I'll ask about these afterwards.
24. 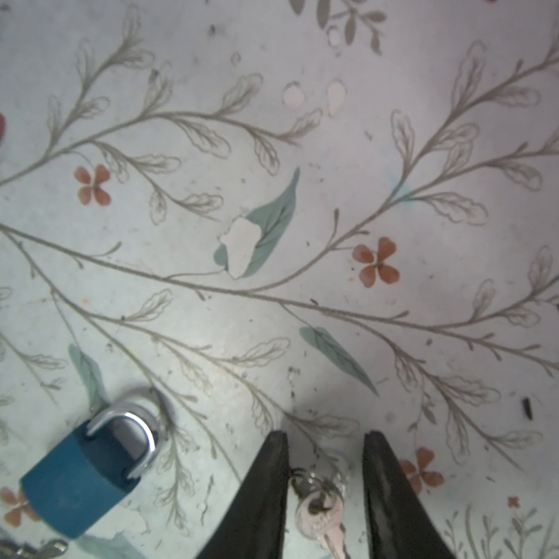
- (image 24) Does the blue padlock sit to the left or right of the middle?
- left
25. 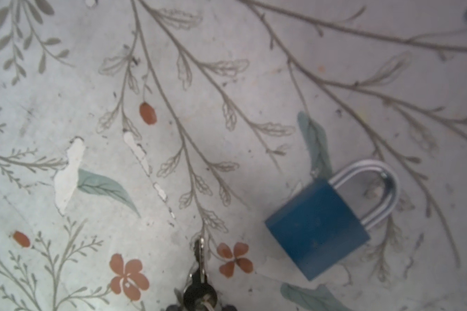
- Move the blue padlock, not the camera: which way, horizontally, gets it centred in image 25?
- left
